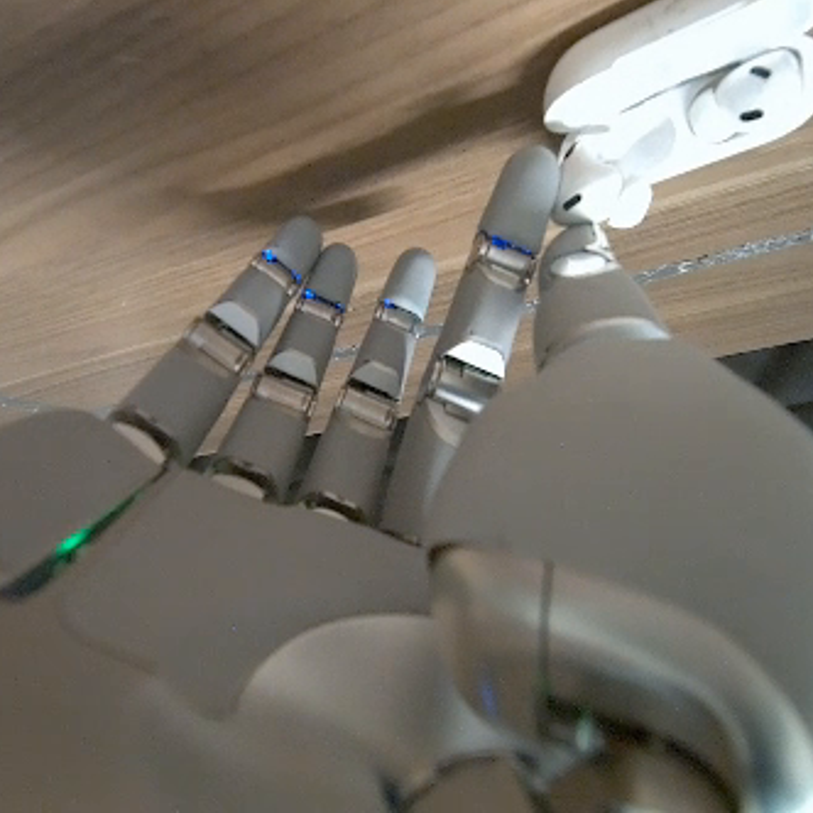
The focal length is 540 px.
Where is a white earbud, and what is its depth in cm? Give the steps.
Location: (743, 104)
Opposite edges: (691, 128), (801, 73)
Span in the image = √((801 − 691)² + (128 − 73)²) = 123 px
True span ≈ 2.8 cm
Distance = focal length × true span / span in the image = 540 × 2.8 / 123 = 12.3 cm
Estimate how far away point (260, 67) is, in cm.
13.4
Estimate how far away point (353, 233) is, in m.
0.215
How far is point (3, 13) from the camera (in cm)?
11.4
